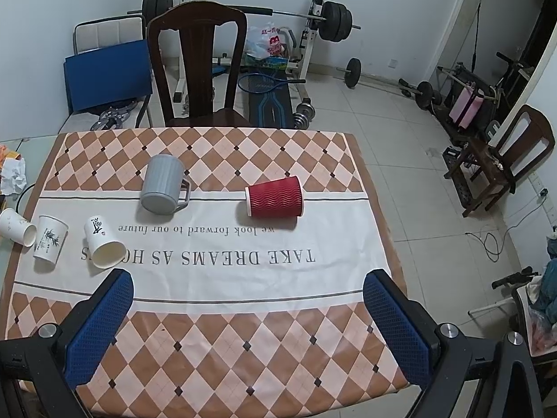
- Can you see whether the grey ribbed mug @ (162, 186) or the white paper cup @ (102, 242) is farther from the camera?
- the grey ribbed mug
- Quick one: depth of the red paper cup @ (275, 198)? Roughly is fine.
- roughly 55 centimetres
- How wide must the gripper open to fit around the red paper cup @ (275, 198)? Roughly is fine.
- roughly 8 centimetres
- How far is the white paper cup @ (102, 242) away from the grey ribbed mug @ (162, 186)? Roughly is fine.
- roughly 16 centimetres
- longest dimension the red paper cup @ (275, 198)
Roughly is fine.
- roughly 11 centimetres
